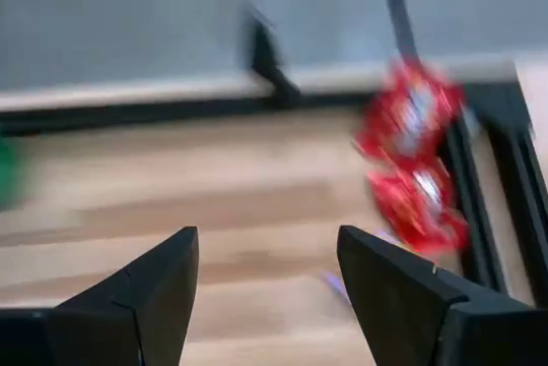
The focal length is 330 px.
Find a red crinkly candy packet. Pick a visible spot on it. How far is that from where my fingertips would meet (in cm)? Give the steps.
Where the fingertips would meet: at (274, 239), depth ≈ 10.9 cm
Red crinkly candy packet: at (412, 111), depth ≈ 28.0 cm
Forward = object depth − fingertip depth = 28.0 − 10.9 = 17.1 cm
Right of the fingertips ≈ 13.5 cm
Down from the fingertips ≈ -8.0 cm
Straight-line distance = √(forward² + right² + down²) = √(17.1² + 13.5² + (-8.0)²) = 23.2 cm
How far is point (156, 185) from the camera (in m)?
0.29
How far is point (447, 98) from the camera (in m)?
0.28
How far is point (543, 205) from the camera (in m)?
0.27
